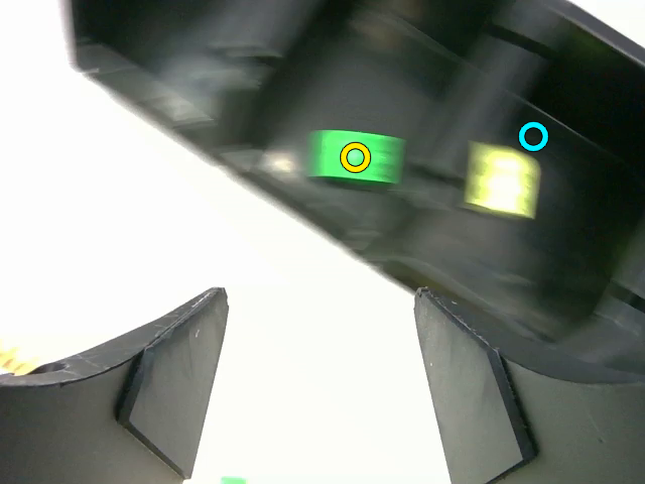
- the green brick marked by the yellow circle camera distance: 266 millimeters.
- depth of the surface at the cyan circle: 292 millimeters.
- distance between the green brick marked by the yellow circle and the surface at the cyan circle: 139 millimeters.
